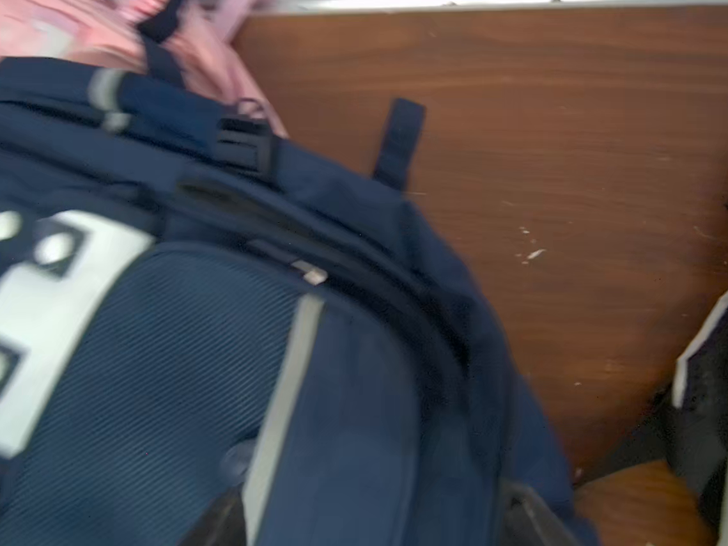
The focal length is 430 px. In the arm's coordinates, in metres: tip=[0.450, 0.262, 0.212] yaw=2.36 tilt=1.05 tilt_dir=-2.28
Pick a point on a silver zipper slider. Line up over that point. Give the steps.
Silver zipper slider: pixel (315, 276)
Going straight down, the gripper lands at: (364, 530)
Gap right in the image: about -0.017 m
Gap up in the image: about 0.091 m
Image right, in the arm's axes = (cos(yaw), sin(yaw)) = (cos(2.36), sin(2.36)) = (-0.710, 0.704)
Image up, in the arm's axes = (-sin(yaw), cos(yaw)) = (-0.704, -0.710)
Move = gap right * image right + gap up * image up = -0.017 * (-0.710, 0.704) + 0.091 * (-0.704, -0.710) = (-0.052, -0.077) m
New position = tip + move = (0.450, 0.262) + (-0.052, -0.077) = (0.398, 0.185) m
Length of the move = sqrt((-0.052)^2 + (-0.077)^2) = 0.093 m
Lined up before the move (within 0.02 m)? 0.093 >= 0.02, so no
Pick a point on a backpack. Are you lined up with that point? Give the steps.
Backpack: pixel (128, 393)
Going straight down, the gripper lands at: (364, 530)
Gap right in the image: about -0.098 m
Gap up in the image: about 0.046 m
Image right, in the arm's axes = (cos(yaw), sin(yaw)) = (cos(2.36), sin(2.36)) = (-0.710, 0.704)
Image up, in the arm's axes = (-sin(yaw), cos(yaw)) = (-0.704, -0.710)
Move = gap right * image right + gap up * image up = -0.098 * (-0.710, 0.704) + 0.046 * (-0.704, -0.710) = (0.037, -0.102) m
New position = tip + move = (0.450, 0.262) + (0.037, -0.102) = (0.487, 0.160) m
Length of the move = sqrt(0.037^2 + (-0.102)^2) = 0.109 m
Lined up (within 0.02 m)? 0.109 >= 0.02, so no
